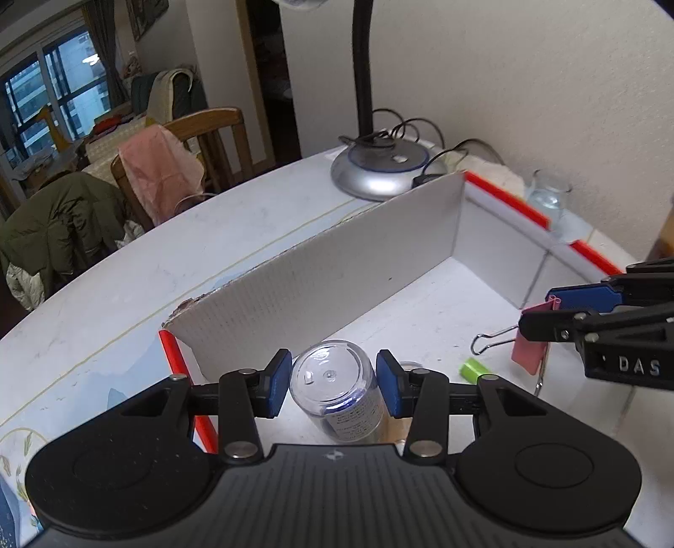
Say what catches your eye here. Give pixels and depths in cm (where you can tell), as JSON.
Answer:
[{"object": "pink cloth", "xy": [160, 168], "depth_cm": 82.5}, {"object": "white cardboard box", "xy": [319, 287], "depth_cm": 23.9}, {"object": "clear plastic jar", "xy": [337, 389]}]

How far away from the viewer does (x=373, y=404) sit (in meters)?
0.135

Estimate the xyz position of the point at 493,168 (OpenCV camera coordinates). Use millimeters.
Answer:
(262, -184, 449)

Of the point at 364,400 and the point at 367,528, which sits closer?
the point at 367,528

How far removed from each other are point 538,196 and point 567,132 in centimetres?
19.9

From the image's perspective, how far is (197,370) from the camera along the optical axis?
173mm

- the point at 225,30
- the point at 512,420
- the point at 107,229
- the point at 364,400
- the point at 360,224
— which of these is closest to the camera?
the point at 512,420

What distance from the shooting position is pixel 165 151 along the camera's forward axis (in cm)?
81.6

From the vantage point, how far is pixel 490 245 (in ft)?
0.913

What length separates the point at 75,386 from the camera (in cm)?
25.9

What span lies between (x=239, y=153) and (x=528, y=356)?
1.022 metres

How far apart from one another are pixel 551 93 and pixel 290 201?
18.23 inches

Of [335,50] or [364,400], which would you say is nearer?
[364,400]

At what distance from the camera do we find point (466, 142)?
0.546 meters

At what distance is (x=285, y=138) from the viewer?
2.417 m

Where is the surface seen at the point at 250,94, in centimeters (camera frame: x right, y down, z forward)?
(-52.7, -119.1, 171.3)

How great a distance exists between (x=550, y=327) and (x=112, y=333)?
42.1 cm

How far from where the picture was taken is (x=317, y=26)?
25.43 inches
